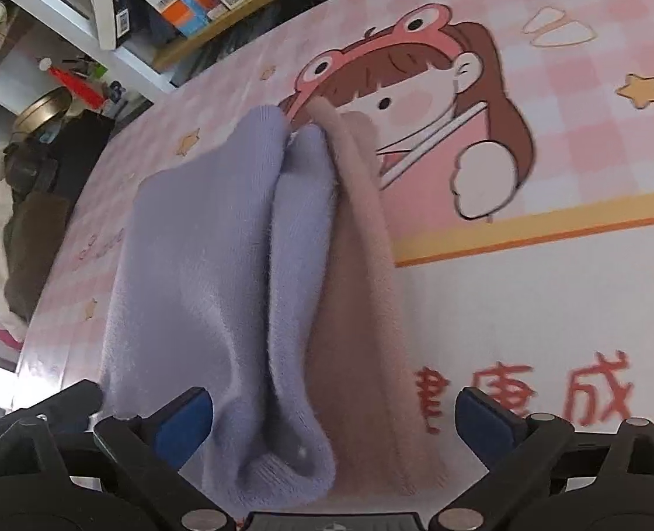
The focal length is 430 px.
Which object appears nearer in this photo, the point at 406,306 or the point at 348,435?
the point at 348,435

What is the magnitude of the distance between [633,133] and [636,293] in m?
0.08

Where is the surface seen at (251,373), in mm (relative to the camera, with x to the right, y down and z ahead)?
(-28, 40, 157)

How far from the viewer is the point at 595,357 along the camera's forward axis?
0.13m

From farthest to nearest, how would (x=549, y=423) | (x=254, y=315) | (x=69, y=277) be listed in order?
(x=69, y=277) > (x=254, y=315) > (x=549, y=423)

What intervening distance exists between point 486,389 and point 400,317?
0.157 feet

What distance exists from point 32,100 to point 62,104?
0.15 meters

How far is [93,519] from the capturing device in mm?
49

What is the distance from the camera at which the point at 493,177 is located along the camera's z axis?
0.19 metres

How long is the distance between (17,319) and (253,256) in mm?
646

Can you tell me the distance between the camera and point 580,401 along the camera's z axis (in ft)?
0.41

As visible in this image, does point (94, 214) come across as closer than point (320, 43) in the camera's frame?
No

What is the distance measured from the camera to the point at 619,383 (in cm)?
11.9

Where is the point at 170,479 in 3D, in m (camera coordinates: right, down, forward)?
(-0.027, 0.036, 0.064)

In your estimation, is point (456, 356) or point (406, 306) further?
point (406, 306)

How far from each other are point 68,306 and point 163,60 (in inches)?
13.97

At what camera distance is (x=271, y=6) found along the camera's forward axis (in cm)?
56.9

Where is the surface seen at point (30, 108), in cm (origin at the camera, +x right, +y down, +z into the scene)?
(-56.2, -30.6, 64.9)

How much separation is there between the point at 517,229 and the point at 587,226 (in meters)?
0.03

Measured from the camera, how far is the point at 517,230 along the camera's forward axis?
0.553 feet

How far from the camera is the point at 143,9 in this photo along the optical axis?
50.4cm

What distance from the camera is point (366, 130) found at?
25.4cm

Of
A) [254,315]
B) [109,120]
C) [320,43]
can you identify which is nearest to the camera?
[254,315]
